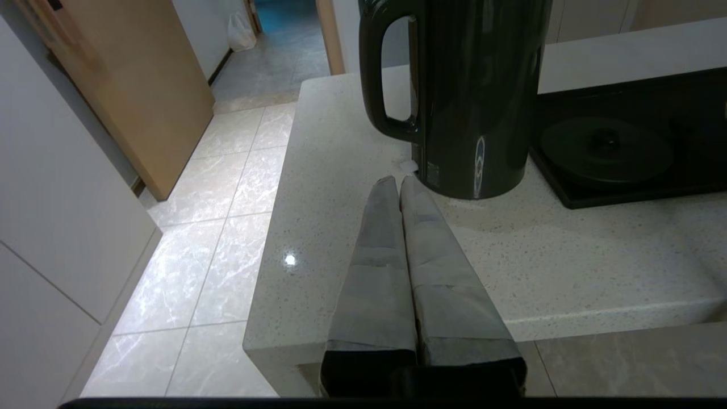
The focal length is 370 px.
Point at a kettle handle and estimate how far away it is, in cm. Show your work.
Pixel: (405, 128)
Opposite edges: (360, 72), (424, 72)
Size in the image = 424 - 360 = 64 px
Physical size ~ 7.0 cm
Distance = focal length * physical size / size in the image = 370 * 7.0 / 64 = 40.5 cm
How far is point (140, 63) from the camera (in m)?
2.01
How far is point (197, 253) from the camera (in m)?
1.72
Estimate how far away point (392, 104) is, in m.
0.68
